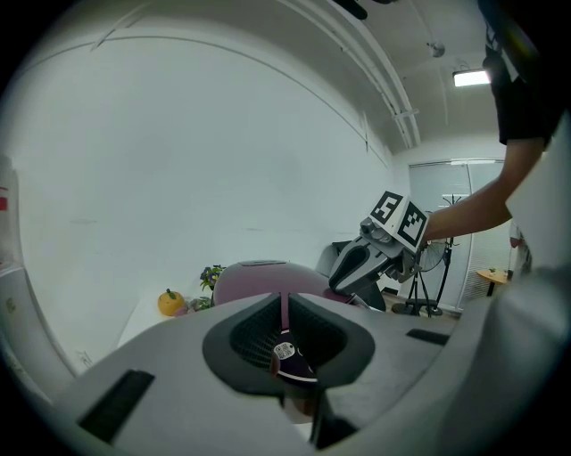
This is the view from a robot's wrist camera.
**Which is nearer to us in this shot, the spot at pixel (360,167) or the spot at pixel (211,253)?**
spot at pixel (211,253)

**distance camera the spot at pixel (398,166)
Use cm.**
195

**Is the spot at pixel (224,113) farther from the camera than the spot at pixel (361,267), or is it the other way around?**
spot at pixel (224,113)

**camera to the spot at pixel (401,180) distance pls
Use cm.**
195

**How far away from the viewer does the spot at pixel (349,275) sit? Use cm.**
20

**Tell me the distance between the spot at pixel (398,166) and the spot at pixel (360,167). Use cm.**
160

